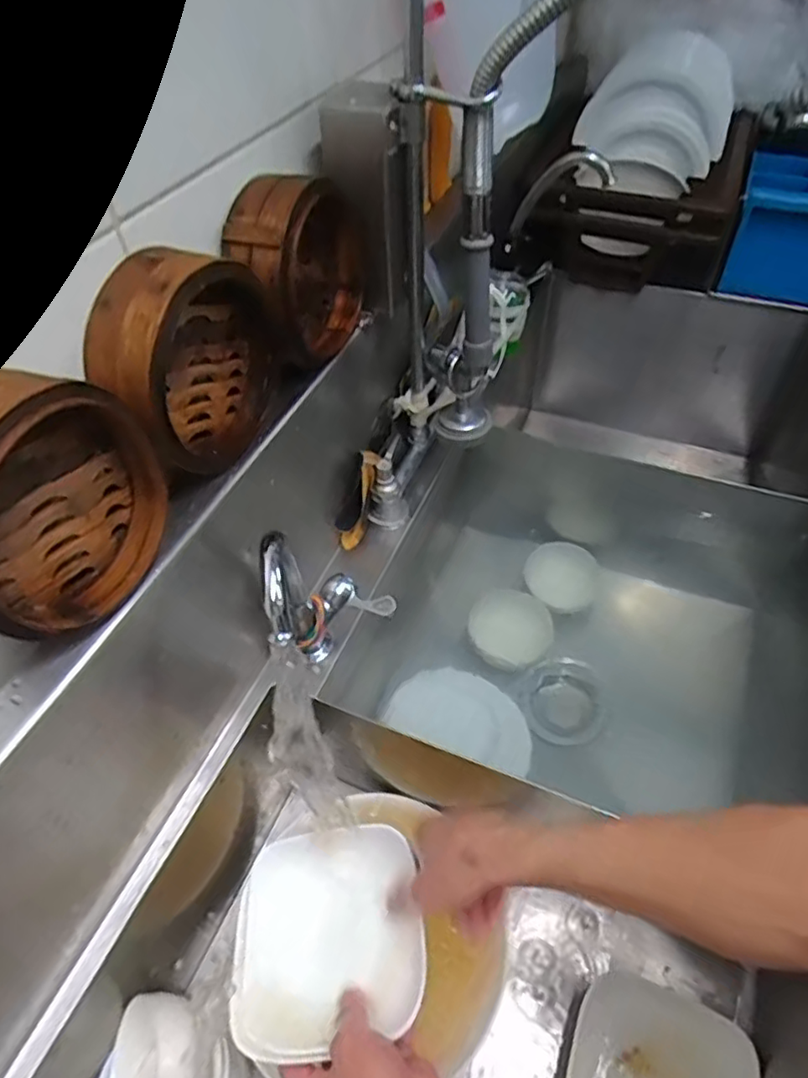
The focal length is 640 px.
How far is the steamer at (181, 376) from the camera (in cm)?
45.9
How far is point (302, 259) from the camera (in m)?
0.513
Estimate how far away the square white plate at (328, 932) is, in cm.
52.3
